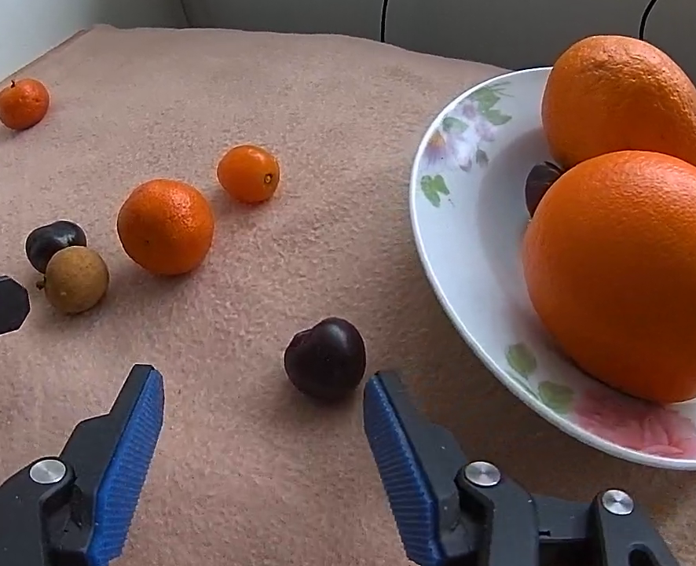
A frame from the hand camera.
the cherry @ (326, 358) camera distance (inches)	5
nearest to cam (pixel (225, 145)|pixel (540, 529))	pixel (540, 529)
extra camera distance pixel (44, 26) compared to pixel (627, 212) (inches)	9
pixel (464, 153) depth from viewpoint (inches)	7
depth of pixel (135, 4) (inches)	17
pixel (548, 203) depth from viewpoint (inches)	5
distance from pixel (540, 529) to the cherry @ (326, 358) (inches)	3
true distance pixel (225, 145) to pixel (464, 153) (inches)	5
